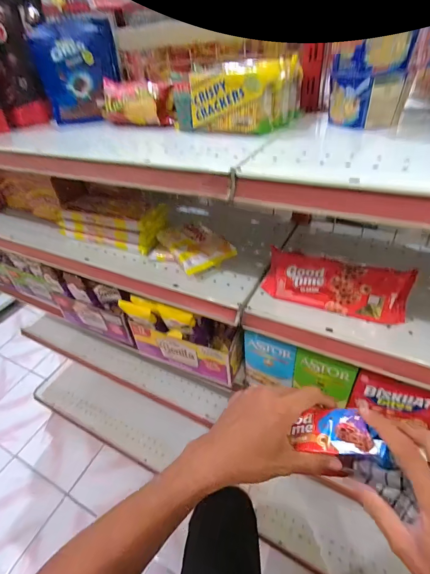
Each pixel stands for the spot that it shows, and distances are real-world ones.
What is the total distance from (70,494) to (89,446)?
6.28 inches

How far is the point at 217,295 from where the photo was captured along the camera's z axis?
49.0 cm

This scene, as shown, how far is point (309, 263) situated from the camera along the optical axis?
0.42 metres

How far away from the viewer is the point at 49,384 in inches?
49.21

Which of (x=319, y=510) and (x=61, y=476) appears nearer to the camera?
(x=319, y=510)

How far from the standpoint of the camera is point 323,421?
0.33 m

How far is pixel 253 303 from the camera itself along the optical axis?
456 mm

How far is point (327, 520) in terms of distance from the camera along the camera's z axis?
816 mm

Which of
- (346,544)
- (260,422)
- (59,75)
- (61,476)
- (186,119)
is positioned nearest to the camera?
(260,422)

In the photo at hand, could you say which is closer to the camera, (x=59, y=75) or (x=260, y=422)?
(x=260, y=422)

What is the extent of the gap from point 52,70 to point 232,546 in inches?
36.65

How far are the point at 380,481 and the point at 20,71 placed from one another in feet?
2.79

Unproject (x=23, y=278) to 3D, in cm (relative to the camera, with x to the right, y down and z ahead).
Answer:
(-49.4, -2.1, 79.4)

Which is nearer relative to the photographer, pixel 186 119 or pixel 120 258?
pixel 186 119

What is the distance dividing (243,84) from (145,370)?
741mm

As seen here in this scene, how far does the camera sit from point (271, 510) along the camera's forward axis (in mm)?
847

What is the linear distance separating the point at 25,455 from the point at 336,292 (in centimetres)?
140.8

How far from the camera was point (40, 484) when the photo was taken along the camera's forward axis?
1097 mm

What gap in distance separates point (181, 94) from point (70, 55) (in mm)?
261

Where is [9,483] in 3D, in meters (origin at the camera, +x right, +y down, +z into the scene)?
(-0.757, 0.723, 1.131)

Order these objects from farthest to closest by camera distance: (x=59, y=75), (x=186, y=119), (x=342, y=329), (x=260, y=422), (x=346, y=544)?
(x=346, y=544) > (x=59, y=75) > (x=186, y=119) > (x=342, y=329) > (x=260, y=422)

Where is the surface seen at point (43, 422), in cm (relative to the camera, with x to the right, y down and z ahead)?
(-72.9, 57.6, 130.7)

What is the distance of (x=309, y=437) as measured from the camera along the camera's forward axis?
31.8 centimetres
